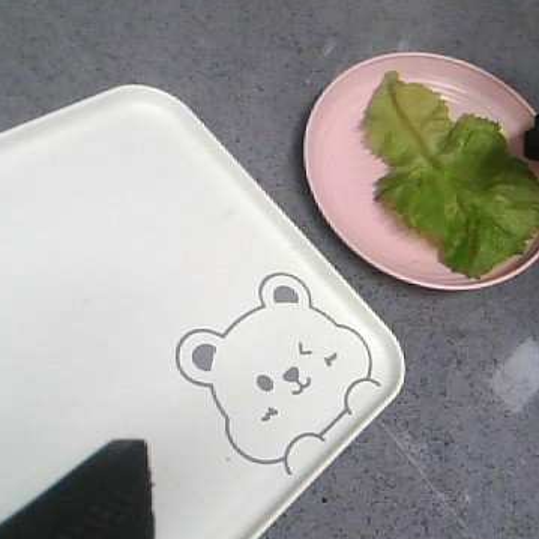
[request] Should you shift left or right to be lined up with the pink plate?
[reply] Left, I think.
[request] Forward gap along the gripper's pointing direction between gripper tips and the pink plate?
[reply] Around 43.6 cm to go.
